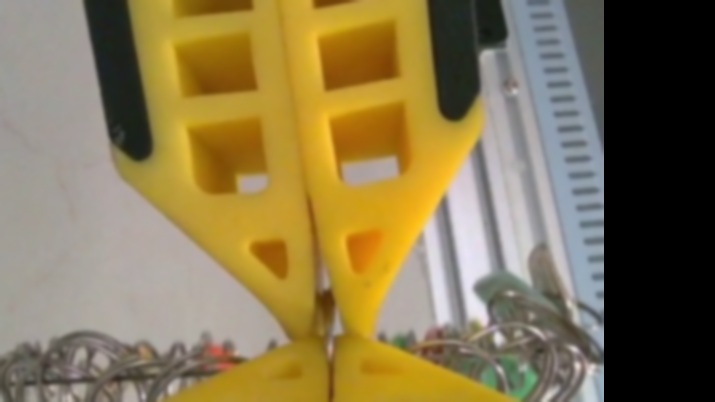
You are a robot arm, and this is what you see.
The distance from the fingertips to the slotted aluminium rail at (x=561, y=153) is 14.1 inches.
